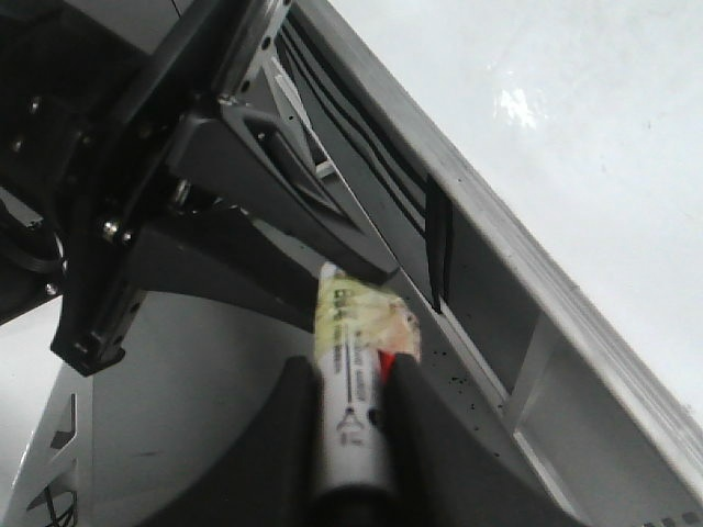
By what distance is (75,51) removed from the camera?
0.525 feet

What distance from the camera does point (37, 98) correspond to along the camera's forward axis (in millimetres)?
158

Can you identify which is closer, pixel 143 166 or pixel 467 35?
pixel 143 166

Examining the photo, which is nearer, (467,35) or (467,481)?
(467,481)

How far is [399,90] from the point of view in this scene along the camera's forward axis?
33.4cm

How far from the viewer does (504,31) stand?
0.28 m

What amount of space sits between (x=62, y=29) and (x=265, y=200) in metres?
0.08

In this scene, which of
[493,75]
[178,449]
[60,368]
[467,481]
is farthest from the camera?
[178,449]

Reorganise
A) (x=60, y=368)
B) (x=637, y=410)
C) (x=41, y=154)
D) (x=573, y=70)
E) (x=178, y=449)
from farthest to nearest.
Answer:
(x=178, y=449) → (x=60, y=368) → (x=573, y=70) → (x=637, y=410) → (x=41, y=154)

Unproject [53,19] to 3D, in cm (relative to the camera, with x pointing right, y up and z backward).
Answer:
(-9.0, 6.9, -16.1)

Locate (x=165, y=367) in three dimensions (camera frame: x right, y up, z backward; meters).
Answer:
(-0.461, -0.278, -1.307)

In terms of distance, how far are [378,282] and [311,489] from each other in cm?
8.0

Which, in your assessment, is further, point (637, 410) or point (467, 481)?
point (637, 410)

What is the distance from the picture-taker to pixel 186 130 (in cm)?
15.4

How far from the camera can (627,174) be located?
237mm

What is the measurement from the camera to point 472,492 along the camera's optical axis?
0.220 ft

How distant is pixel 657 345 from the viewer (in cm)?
22.4

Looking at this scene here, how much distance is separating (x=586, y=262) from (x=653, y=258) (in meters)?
0.03

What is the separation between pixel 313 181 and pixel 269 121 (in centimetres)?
2.4

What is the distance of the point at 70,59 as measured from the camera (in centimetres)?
15.9

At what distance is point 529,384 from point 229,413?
0.89 m

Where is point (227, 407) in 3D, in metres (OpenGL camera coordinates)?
(-0.291, -0.355, -1.229)

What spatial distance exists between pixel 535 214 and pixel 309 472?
0.688 feet
